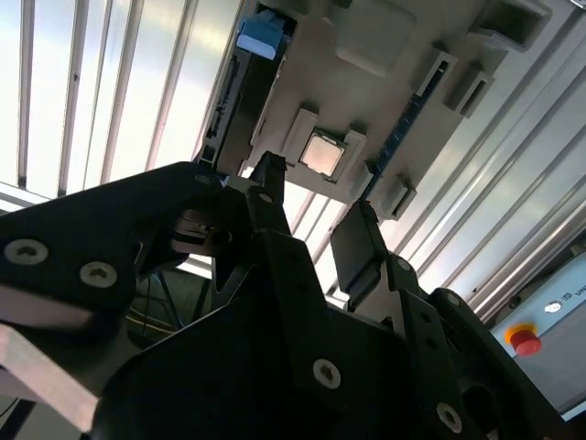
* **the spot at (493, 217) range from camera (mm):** 382
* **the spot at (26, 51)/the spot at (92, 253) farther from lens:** spot at (26, 51)
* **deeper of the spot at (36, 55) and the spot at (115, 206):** spot at (36, 55)
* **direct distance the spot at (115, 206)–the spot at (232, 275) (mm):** 36
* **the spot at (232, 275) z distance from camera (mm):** 103
